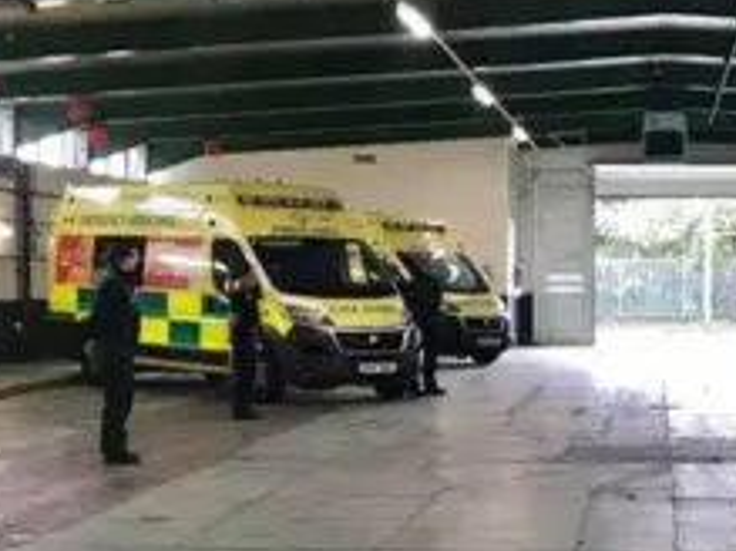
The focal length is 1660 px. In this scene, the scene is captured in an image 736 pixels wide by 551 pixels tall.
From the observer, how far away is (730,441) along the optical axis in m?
14.5

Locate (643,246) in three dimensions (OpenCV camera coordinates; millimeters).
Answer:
(8851, -957, 53062)

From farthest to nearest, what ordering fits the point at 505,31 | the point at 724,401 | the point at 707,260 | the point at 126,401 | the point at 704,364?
the point at 707,260 > the point at 704,364 > the point at 505,31 > the point at 724,401 > the point at 126,401

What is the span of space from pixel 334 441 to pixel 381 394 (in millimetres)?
5112

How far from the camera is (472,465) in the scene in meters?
13.0

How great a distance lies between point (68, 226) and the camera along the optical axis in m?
21.6

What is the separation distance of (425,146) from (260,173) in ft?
11.2

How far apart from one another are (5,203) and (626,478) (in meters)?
15.5

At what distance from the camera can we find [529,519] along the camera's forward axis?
1002cm

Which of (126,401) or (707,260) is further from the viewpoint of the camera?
(707,260)

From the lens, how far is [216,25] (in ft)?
69.5

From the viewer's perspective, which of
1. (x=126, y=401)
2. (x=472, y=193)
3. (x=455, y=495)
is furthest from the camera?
(x=472, y=193)

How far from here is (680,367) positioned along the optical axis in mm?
26889

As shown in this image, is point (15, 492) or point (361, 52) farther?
point (361, 52)

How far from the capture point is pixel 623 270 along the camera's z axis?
1959 inches

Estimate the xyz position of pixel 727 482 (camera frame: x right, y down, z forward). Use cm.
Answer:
(257, 148, 1164)

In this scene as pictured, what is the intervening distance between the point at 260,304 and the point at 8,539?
9600mm

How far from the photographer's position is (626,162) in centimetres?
3697

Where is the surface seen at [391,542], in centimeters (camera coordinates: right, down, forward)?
(13, 148, 918)

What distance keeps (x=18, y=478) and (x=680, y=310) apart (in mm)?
38388

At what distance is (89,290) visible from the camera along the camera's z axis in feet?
69.7

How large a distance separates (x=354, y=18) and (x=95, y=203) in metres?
3.94
